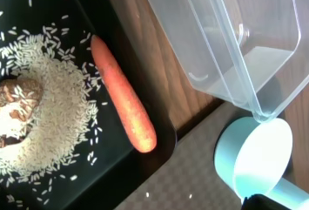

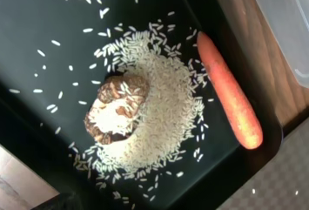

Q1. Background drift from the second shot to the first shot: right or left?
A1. left

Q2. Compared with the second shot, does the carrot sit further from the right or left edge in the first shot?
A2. right

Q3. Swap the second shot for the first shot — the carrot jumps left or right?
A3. left

